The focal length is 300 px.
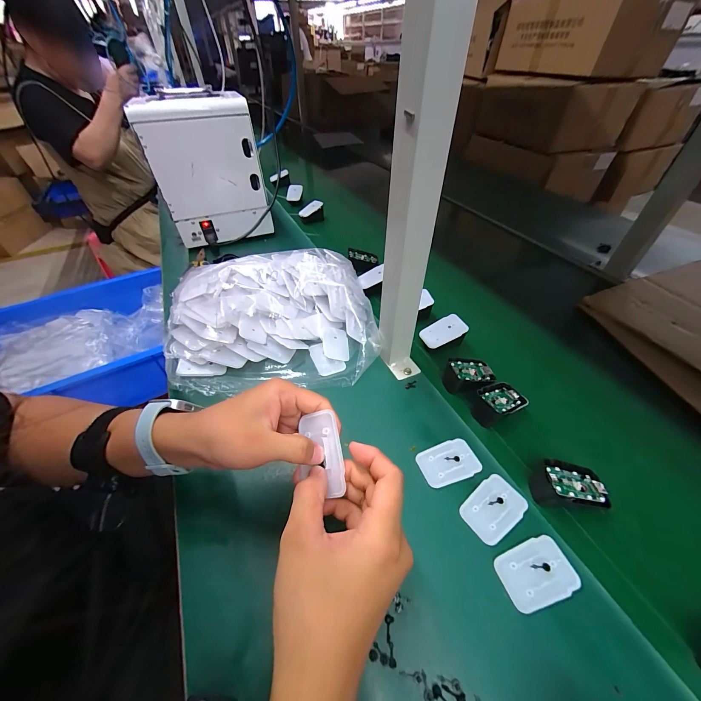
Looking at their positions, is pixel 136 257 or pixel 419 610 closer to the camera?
pixel 419 610

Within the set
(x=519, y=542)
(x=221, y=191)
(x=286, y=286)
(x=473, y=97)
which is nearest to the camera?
(x=519, y=542)

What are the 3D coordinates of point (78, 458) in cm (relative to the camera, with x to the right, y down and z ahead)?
(-24.7, 9.8, 27.3)

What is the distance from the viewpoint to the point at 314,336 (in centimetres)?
48.6

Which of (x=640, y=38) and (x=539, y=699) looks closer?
(x=539, y=699)

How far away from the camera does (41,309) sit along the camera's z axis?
83.5cm

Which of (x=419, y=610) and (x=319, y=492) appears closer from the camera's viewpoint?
(x=319, y=492)

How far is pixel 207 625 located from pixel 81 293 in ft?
3.208

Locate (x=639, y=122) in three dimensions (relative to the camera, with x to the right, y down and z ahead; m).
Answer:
(1.133, -0.896, 1.179)

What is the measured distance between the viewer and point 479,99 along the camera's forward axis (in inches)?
56.22

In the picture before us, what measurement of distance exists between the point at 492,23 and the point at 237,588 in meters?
1.988

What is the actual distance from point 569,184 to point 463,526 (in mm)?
1576

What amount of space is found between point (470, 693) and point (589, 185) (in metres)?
1.807

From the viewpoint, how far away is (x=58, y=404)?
32.4cm

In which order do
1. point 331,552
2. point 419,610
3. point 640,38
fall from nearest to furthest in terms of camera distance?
1. point 331,552
2. point 419,610
3. point 640,38

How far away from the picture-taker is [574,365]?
1.562 ft

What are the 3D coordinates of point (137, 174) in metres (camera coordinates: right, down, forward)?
(-0.855, -0.706, 1.205)

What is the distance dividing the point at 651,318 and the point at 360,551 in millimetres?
639

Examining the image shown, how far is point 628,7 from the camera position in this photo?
92.6 cm

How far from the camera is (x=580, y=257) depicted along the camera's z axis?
68.4cm

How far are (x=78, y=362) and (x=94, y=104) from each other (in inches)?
39.16

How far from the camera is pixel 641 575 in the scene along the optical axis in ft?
0.932

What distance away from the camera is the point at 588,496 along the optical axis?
12.02 inches
